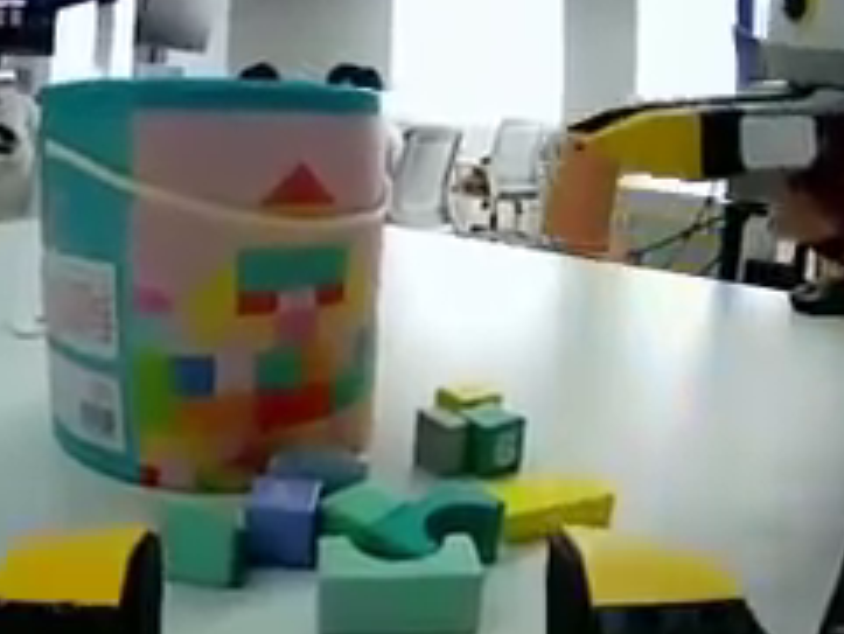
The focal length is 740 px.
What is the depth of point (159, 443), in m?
0.34
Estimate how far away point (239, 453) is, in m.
0.35
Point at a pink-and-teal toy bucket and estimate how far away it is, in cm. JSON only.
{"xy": [211, 208], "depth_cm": 32.8}
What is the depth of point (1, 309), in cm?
65.0
